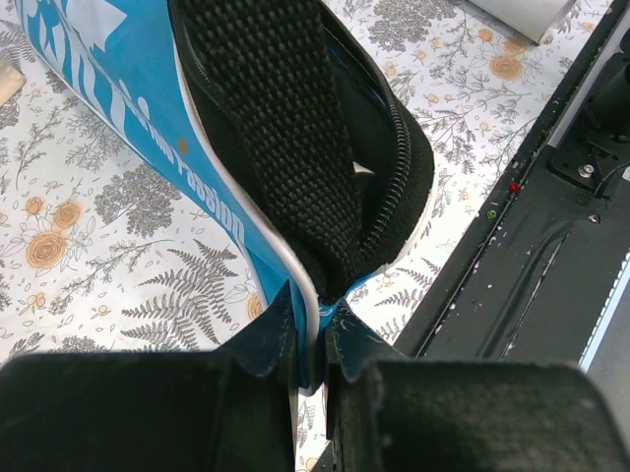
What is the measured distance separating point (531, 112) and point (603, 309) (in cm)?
23.2

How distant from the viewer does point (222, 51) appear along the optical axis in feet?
0.245

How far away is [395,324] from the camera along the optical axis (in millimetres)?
360

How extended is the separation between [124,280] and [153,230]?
0.057 metres

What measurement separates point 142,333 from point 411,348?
251 millimetres

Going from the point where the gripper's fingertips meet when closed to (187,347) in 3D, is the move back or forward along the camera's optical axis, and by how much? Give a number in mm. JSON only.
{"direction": "forward", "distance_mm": 203}

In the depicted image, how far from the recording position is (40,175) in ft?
1.368

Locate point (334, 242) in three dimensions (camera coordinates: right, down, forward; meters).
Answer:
(0.004, 0.001, 0.094)

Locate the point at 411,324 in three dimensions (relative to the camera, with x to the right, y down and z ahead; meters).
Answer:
(0.090, 0.080, 0.360)

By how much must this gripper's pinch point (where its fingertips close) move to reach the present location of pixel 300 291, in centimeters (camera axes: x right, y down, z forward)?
(-0.2, -0.6, -5.0)

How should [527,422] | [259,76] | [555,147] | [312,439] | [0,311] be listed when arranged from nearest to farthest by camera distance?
1. [527,422]
2. [259,76]
3. [312,439]
4. [0,311]
5. [555,147]

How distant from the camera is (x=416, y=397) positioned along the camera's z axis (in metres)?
0.037

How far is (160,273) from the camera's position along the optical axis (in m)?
0.377

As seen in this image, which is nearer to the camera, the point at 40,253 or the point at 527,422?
the point at 527,422

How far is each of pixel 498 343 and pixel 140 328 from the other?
13.16 inches

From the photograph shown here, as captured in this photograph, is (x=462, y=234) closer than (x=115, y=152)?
Yes

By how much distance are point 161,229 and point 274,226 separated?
336mm

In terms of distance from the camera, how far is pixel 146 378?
0.108ft

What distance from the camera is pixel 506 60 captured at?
0.473m

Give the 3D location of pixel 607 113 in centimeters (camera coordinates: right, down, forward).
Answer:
(31.4, -13.6, 40.9)

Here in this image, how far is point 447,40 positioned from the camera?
48.4 cm

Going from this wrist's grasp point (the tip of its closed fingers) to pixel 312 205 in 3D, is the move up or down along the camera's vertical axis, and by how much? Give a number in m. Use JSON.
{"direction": "up", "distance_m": 0.027}

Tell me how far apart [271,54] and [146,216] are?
0.366m

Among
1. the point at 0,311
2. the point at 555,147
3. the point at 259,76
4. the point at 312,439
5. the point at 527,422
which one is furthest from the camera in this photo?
the point at 555,147

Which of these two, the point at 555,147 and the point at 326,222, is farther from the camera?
the point at 555,147

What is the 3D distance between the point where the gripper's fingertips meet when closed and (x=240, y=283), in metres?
0.237

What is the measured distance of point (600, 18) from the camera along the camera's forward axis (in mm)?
497
